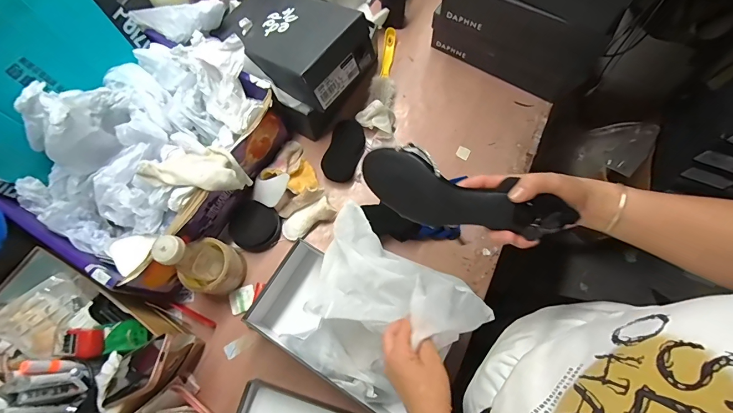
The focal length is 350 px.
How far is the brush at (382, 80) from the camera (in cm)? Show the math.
Opposite edges: (393, 28), (380, 101)
True size across the line of sight ≈ 16.4 cm
Size in the image = √((393 − 380)² + (101 − 28)²) = 74 px
Distance from the camera = focal length × true size / size in the image = 350 × 16.4 / 74 = 77.6 cm
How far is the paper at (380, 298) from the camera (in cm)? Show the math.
Opposite edges: (338, 213), (490, 321)
True size across the line of sight ≈ 27.0 cm
Size in the image = √((490 − 338)² + (321 − 213)²) = 186 px
Distance from the camera = focal length × true size / size in the image = 350 × 27.0 / 186 = 50.8 cm
